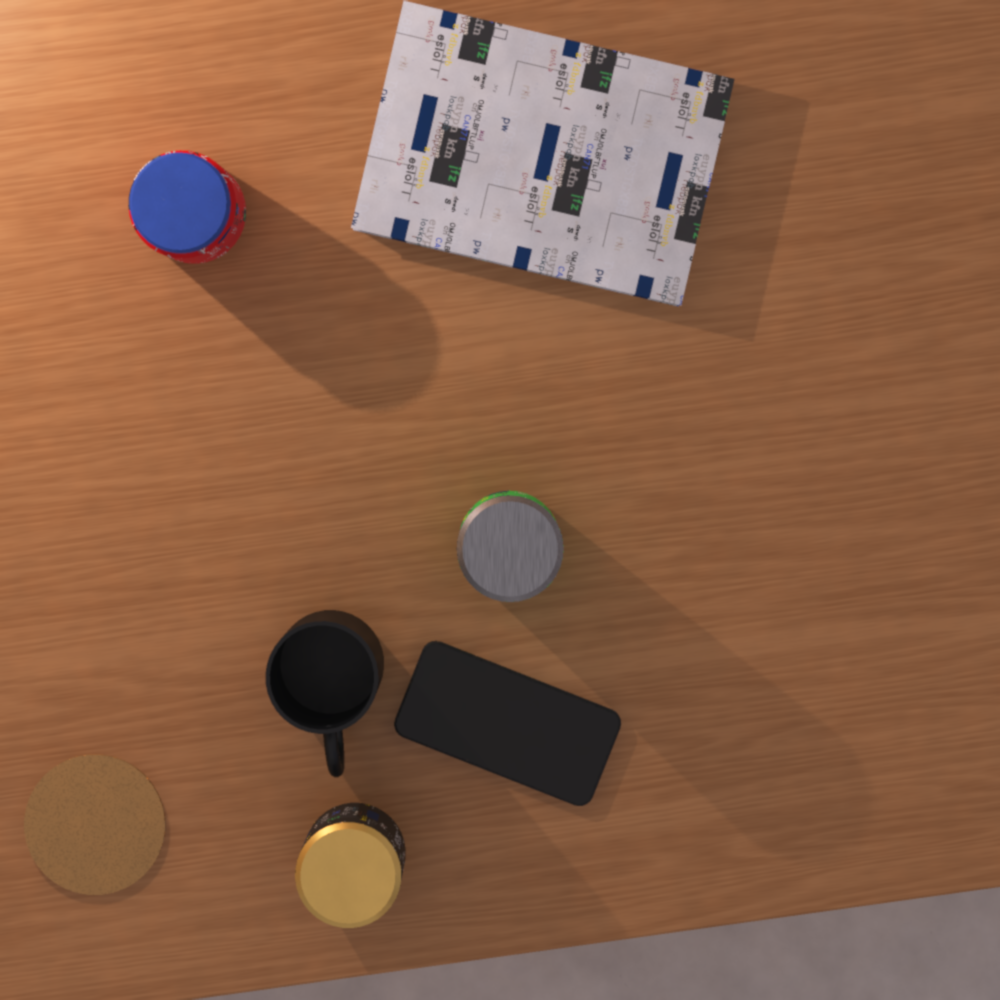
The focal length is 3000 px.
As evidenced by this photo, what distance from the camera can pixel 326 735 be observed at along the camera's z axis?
6.884 ft

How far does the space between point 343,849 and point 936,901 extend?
906 mm

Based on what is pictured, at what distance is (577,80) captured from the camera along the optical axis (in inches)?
84.52

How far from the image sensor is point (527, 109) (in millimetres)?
2148

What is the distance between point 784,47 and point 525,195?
219mm

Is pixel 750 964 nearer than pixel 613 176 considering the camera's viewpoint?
No

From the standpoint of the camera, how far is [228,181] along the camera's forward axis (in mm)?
2087

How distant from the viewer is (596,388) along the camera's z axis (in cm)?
218.3

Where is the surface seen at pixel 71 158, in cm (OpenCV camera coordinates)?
(-31.1, -24.8, 217.7)

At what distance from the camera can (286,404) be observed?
218.3cm

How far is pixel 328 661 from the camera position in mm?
2186

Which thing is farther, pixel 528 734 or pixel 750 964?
pixel 750 964

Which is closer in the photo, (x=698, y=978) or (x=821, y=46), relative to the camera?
(x=821, y=46)

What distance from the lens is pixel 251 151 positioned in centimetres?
217.7

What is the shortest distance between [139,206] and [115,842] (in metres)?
0.469

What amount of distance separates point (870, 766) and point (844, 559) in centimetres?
15.3

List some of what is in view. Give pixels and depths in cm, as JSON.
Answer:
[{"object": "phone", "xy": [507, 723], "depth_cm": 218.4}, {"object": "jar", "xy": [187, 207], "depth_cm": 206.9}]

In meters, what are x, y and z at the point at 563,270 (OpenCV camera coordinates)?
(0.046, -0.164, 2.152)
